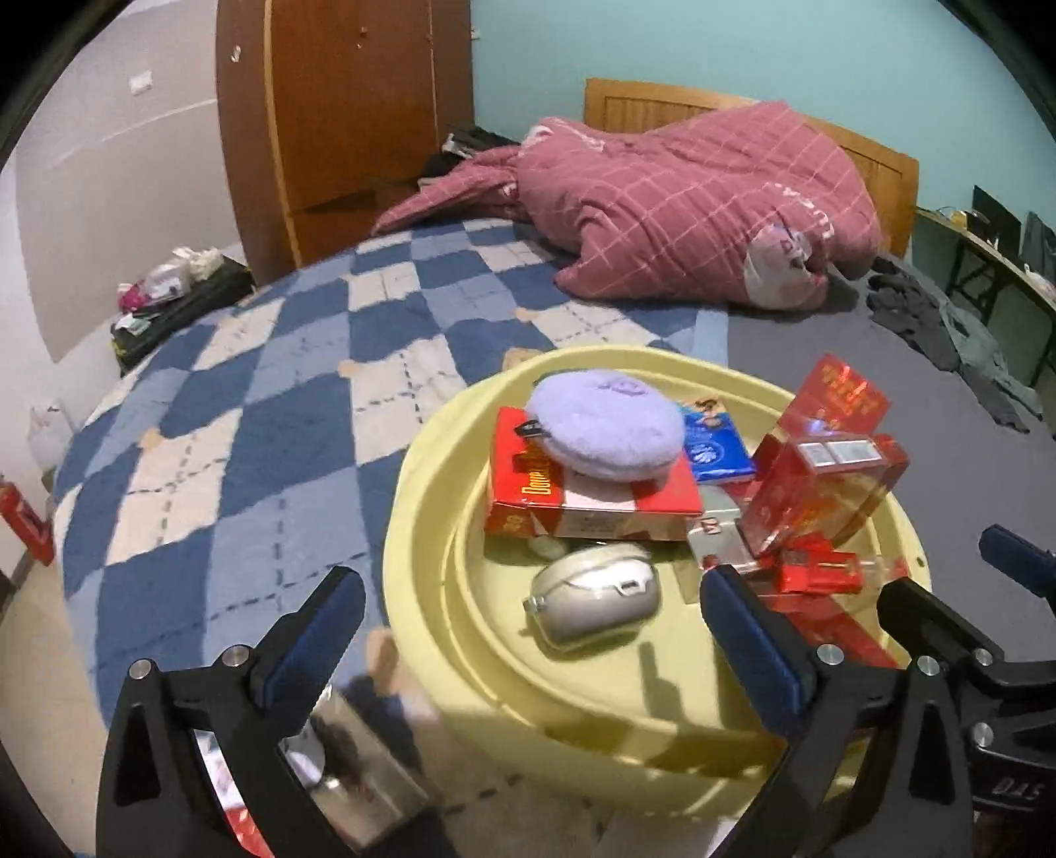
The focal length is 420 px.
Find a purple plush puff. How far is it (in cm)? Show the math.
Location: (604, 423)
Opposite edges: (532, 390), (677, 459)
Apparent size = √((677 − 532)² + (459 − 390)²) = 161 px
True size ≈ 8.1 cm
Depth = focal length × true size / apparent size = 420 × 8.1 / 161 = 21.1 cm
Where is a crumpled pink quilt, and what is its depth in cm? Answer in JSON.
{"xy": [687, 205], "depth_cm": 42.0}
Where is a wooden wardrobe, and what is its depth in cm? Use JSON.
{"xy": [344, 119], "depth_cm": 97.5}
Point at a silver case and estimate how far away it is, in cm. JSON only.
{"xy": [594, 598], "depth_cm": 16.9}
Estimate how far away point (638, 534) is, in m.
0.217
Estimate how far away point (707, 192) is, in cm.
42.0
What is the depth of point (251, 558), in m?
0.223
